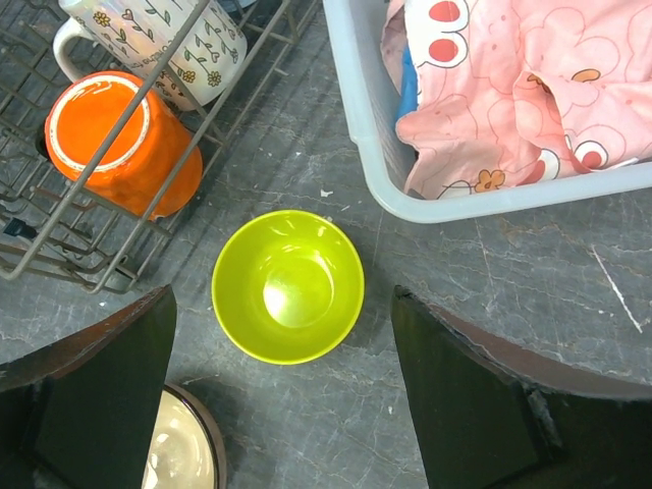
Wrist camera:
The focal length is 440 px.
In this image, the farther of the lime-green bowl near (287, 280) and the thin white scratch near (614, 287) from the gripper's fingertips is the thin white scratch.
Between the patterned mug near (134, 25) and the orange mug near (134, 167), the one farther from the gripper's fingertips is the patterned mug.
